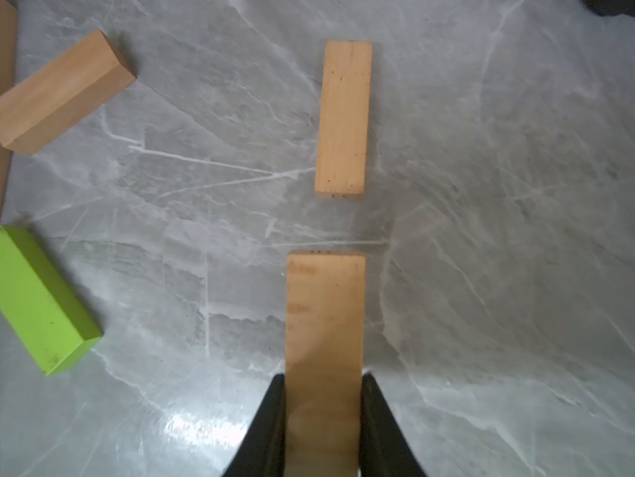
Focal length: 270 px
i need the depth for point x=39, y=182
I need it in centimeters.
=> 16 centimeters
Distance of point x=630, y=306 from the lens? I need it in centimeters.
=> 13 centimeters
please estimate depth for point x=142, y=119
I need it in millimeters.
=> 156 millimeters
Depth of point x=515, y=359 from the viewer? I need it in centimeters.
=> 14 centimeters
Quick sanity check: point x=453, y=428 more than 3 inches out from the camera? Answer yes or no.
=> Yes
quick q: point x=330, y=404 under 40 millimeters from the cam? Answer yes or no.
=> No
